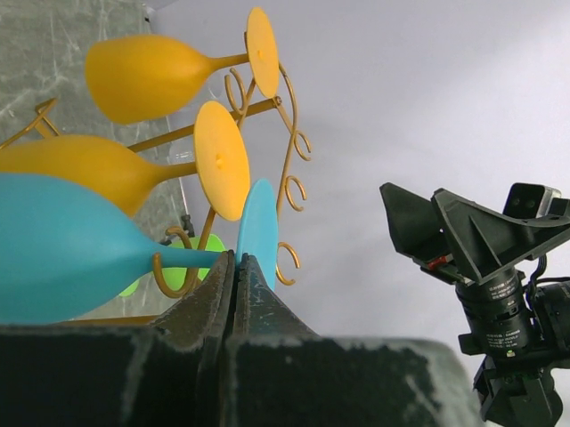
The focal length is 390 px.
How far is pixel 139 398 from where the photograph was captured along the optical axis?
33 millimetres

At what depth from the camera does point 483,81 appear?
663 millimetres

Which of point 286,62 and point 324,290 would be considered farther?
point 324,290

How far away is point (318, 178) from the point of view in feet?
2.50

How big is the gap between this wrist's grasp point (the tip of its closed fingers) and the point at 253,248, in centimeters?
0.9

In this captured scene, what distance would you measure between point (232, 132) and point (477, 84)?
56.6 cm

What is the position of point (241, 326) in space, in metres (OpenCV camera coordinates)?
(-0.009, 0.023, 0.078)

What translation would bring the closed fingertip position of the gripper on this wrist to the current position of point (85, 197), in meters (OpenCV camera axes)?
(-0.054, -0.024, -0.015)

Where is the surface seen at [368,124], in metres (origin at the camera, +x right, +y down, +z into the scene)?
(0.152, -0.164, 0.720)

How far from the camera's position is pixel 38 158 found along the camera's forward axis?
0.26 meters

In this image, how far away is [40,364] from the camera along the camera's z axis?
30mm

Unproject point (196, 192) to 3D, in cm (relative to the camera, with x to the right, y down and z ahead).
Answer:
(-19.6, -4.6, 83.8)

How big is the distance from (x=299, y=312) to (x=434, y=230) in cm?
45.7

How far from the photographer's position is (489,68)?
65.8cm

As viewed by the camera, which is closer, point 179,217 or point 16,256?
point 16,256

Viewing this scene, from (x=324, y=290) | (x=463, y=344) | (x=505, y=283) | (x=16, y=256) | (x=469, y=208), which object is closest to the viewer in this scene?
(x=16, y=256)

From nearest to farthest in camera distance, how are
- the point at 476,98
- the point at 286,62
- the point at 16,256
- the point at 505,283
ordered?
the point at 16,256, the point at 505,283, the point at 476,98, the point at 286,62

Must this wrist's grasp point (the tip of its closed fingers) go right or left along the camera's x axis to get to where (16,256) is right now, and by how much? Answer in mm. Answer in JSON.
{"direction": "left", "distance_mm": 66}

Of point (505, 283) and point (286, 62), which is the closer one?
point (505, 283)

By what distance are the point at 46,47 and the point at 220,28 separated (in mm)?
356

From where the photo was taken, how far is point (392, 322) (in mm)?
771

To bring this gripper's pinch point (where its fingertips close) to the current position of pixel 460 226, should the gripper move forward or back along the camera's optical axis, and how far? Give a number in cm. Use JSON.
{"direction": "forward", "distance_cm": 18.3}

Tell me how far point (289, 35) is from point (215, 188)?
23.62 inches

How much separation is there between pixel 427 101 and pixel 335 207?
249mm

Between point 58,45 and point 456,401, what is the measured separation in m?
0.66

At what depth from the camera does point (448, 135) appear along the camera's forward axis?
0.69 metres

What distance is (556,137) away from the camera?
0.66 m
